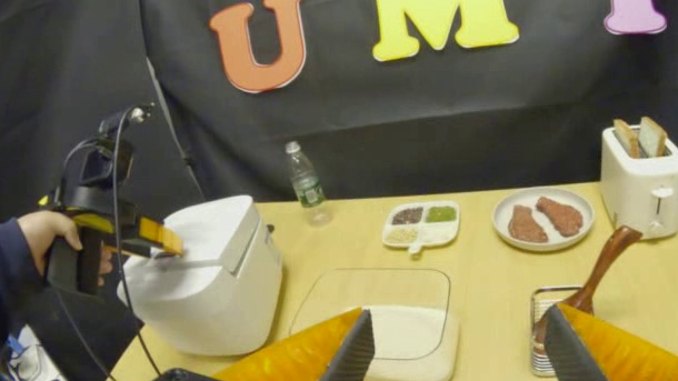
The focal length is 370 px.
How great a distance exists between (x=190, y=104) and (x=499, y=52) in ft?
2.803

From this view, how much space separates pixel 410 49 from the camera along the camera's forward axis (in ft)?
2.637

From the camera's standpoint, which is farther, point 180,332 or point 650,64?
point 650,64

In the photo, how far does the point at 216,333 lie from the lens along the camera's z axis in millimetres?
479

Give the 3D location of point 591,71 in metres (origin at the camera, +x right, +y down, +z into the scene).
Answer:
(0.579, -0.328, 0.651)

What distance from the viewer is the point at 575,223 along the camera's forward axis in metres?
0.569

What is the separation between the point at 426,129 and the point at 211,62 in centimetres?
65.0

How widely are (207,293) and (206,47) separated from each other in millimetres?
772

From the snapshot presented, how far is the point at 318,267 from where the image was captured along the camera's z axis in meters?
0.727

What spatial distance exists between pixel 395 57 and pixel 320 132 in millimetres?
301

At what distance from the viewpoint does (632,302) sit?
366mm

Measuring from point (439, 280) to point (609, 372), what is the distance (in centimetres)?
53.8

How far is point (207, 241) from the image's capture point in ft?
1.819

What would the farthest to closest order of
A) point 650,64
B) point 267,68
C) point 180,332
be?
point 267,68 → point 650,64 → point 180,332

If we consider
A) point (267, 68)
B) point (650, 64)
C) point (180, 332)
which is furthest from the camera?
point (267, 68)

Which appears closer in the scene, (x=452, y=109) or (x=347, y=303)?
(x=347, y=303)

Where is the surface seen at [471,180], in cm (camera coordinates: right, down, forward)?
(34.3, -2.9, 88.8)

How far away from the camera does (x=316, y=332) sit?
136 mm

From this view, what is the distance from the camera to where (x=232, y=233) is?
55.8cm

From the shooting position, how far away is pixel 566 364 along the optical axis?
0.095m

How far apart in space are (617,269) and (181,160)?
112.1cm

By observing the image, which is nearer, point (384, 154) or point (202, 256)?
point (202, 256)

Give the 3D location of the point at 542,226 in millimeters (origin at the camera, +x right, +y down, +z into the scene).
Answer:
(384, 83, 604)
